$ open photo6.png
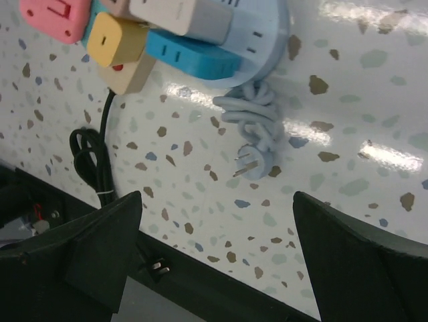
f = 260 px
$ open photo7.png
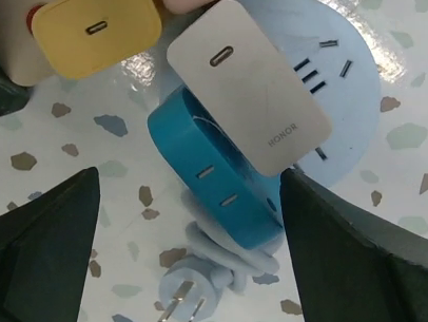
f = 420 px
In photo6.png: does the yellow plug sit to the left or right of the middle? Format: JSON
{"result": "left"}
